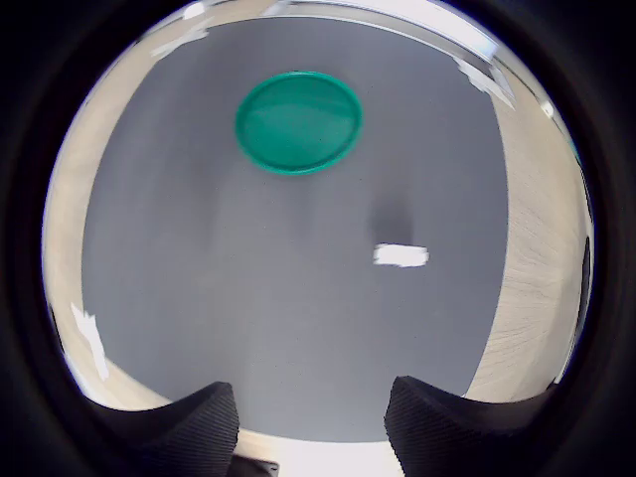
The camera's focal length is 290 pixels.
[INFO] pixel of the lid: (297, 122)
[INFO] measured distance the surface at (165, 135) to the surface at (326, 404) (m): 0.234
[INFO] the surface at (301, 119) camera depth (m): 0.170
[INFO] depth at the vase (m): Can't see any vase
